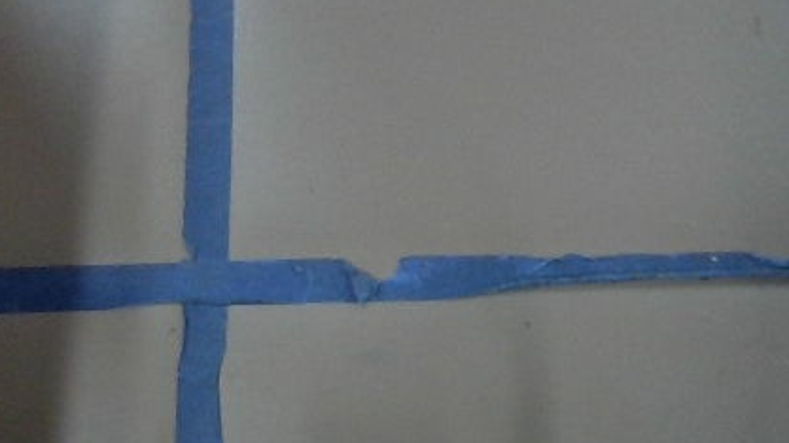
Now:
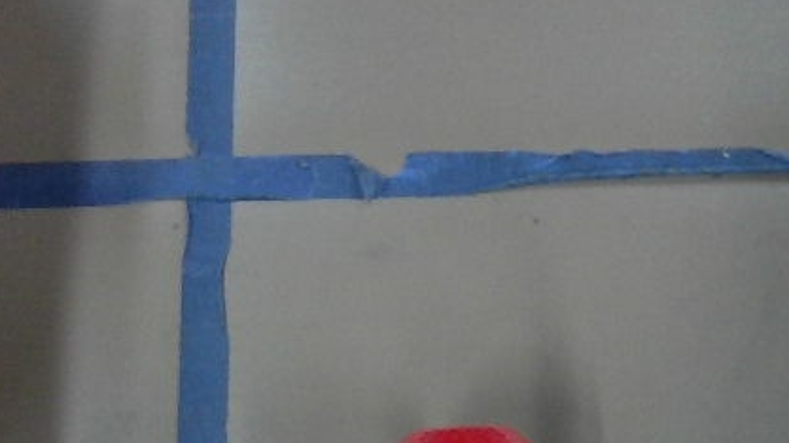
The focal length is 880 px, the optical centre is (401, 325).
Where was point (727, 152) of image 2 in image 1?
[715, 256]
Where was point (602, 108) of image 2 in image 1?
[591, 213]
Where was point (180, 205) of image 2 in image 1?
[177, 309]
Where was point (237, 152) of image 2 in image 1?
[233, 256]
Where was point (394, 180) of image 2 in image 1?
[387, 284]
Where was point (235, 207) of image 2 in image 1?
[231, 311]
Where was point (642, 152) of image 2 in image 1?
[630, 256]
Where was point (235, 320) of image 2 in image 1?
[230, 425]
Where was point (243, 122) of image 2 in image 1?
[238, 226]
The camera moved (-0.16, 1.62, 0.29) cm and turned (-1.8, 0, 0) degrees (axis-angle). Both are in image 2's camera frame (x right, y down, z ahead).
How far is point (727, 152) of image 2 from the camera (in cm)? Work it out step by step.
In image 1: (715, 256)
Lens distortion: small
Without the rotation = (715, 256) rotated by (1.8, 0, 0) degrees = (716, 228)
Disparity in y = 228 - 152 = 76 px
Pixels from centre = 228 - 325 = -97 px
Depth = (focal length · move down - pixels from centre · move ahead) / disparity = (880 · 1.62 - (-97) · 0.29) / 76 = (1425.6 - (-28.13)) / 76 = 1453.73 / 76 = 19.1 cm
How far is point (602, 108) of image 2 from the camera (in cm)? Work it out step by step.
In image 1: (591, 213)
Lens distortion: small
Without the rotation = (591, 213) rotated by (1.8, 0, 0) degrees = (592, 185)
Disparity in y = 185 - 108 = 77 px
Pixels from centre = 185 - 325 = -140 px
Depth = (focal length · move down - pixels from centre · move ahead) / disparity = (880 · 1.62 - (-140) · 0.29) / 77 = (1425.6 - (-40.6)) / 77 = 1466.2 / 77 = 19.0 cm
